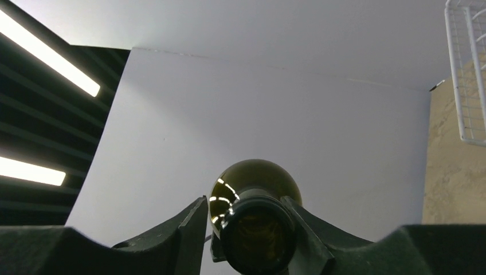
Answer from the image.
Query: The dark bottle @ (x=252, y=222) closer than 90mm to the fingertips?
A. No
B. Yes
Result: B. Yes
